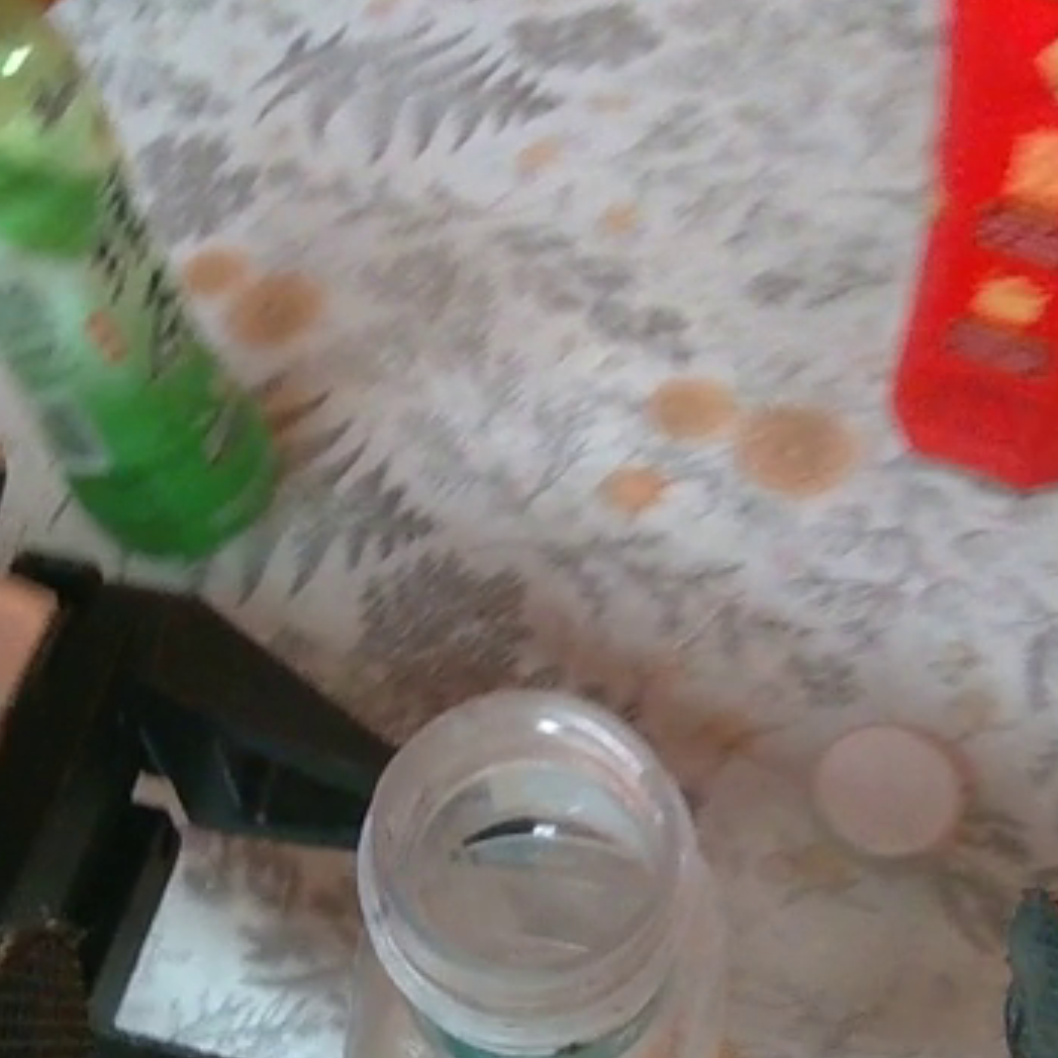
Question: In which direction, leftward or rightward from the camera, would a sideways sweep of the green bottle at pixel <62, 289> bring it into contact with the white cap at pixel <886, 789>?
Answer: rightward

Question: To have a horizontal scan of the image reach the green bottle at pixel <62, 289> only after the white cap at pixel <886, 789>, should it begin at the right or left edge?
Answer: right

